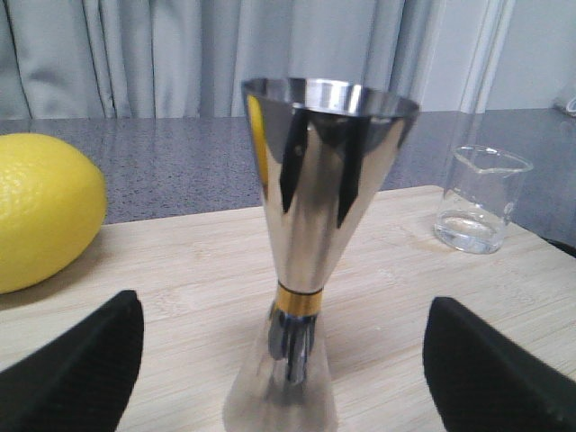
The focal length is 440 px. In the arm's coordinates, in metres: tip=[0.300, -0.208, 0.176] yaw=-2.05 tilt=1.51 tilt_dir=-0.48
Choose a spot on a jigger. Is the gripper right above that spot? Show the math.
Jigger: at (328, 137)
Spot straight below the gripper: (287, 323)
Gap right in the image ≈ 0.001 m
Gap up in the image ≈ 0.000 m
Image right, in the arm's axes = (cos(yaw), sin(yaw)) = (cos(-2.05), sin(-2.05)) = (-0.461, -0.887)
Image up, in the arm's axes = (-sin(yaw), cos(yaw)) = (0.887, -0.461)
Move = gap right * image right + gap up * image up = 0.001 * (-0.461, -0.887) + 0.000 * (0.887, -0.461) = (0.000, -0.001) m
New position = tip + move = (0.300, -0.208) + (0.000, -0.001) = (0.300, -0.209) m
Distance to move = sqrt(0.000^2 + (-0.001)^2) = 0.001 m
Lined up (within 0.02 m)? 0.001 < 0.02, so yes
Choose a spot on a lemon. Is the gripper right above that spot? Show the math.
Lemon: at (52, 189)
Spot straight below the gripper: (287, 323)
Gap right in the image ≈ -0.098 m
Gap up in the image ≈ 0.083 m
Image right, in the arm's axes = (cos(yaw), sin(yaw)) = (cos(-2.05), sin(-2.05)) = (-0.461, -0.887)
Image up, in the arm's axes = (-sin(yaw), cos(yaw)) = (0.887, -0.461)
Move = gap right * image right + gap up * image up = -0.098 * (-0.461, -0.887) + 0.083 * (0.887, -0.461) = (0.119, 0.049) m
New position = tip + move = (0.300, -0.208) + (0.119, 0.049) = (0.419, -0.159) m
Distance to move = sqrt(0.119^2 + 0.049^2) = 0.129 m
Lined up (within 0.02 m)? 0.129 >= 0.02, so no
